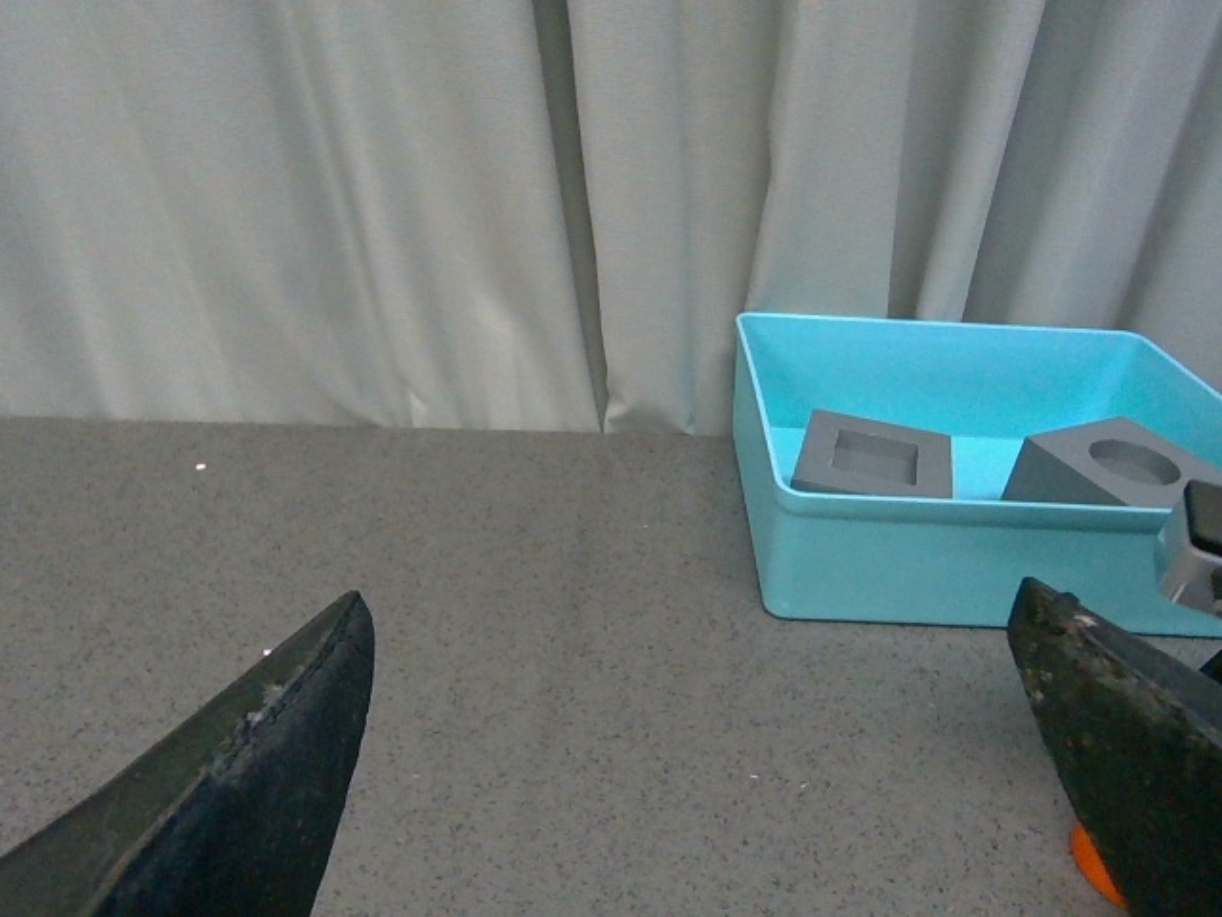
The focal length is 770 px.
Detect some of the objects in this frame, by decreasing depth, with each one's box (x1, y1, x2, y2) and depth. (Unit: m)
gray curtain: [0, 0, 1222, 432]; 0.538 m
gray block with square recess: [1002, 416, 1222, 508]; 0.495 m
gray block with square recess: [790, 409, 953, 499]; 0.485 m
turquoise plastic bin: [733, 313, 1222, 638]; 0.426 m

